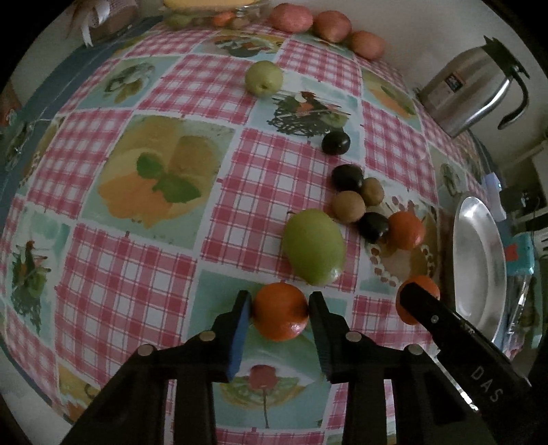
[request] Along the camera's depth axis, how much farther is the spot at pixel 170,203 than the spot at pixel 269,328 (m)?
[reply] Approx. 0.030 m.
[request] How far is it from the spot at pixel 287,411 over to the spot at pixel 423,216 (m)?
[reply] Approx. 0.239 m.
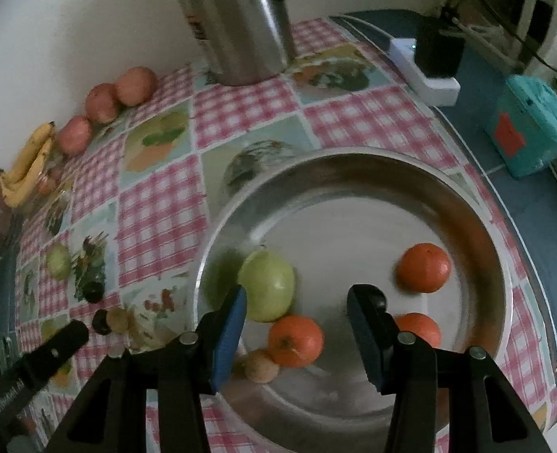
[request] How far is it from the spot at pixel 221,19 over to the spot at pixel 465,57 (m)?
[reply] Approx. 0.362 m.
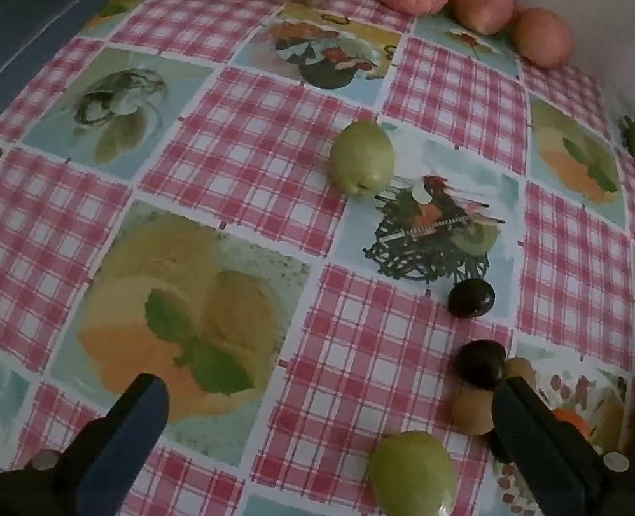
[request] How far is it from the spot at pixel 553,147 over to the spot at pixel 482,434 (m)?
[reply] Approx. 0.252 m.
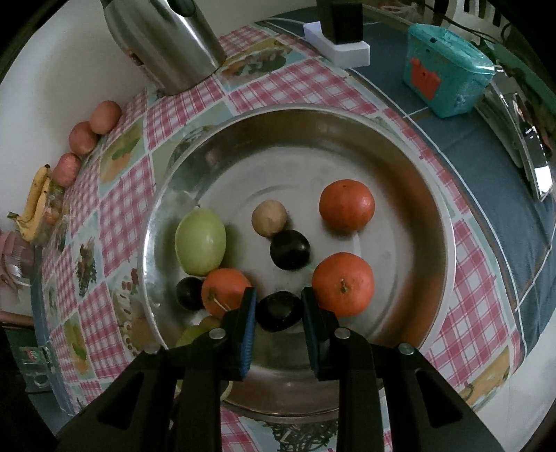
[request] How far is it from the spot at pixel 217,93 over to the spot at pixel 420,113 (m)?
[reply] Approx. 0.240 m.
